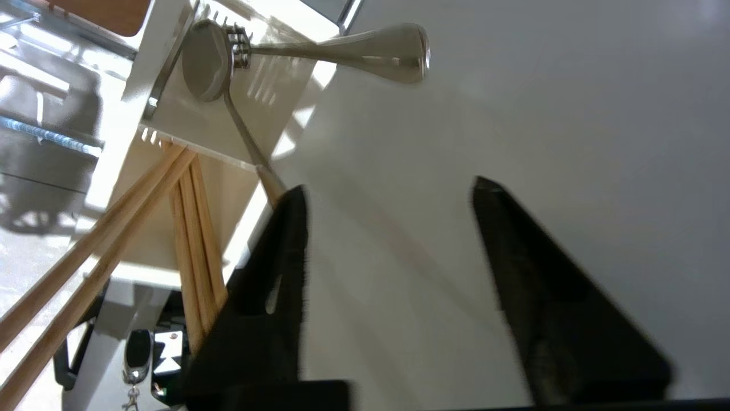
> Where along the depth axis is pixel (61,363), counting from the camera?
Relative to the camera, pixel (61,363) sits at a depth of 61.8 centimeters.
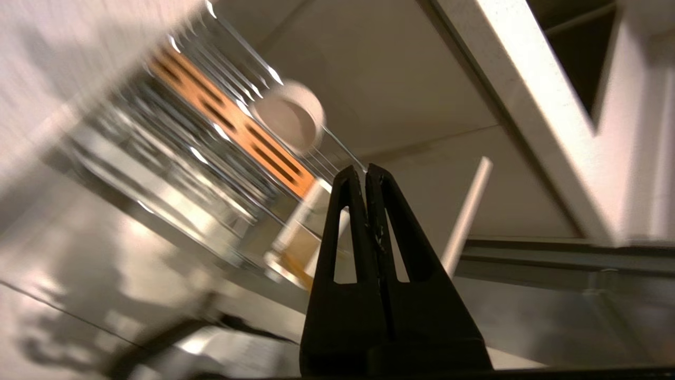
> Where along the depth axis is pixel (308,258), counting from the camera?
Relative to the camera, pixel (308,258) sits at a depth of 52.5 centimeters.
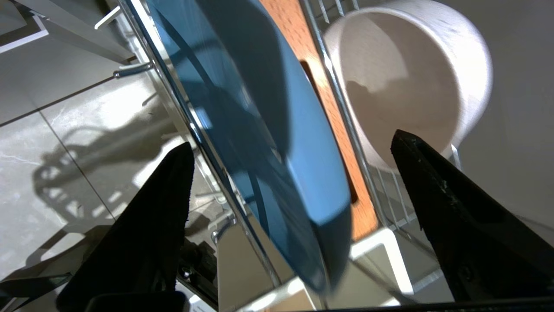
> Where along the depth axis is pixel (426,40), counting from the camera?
Relative to the camera, pixel (426,40) sits at a depth of 16.5 centimeters.
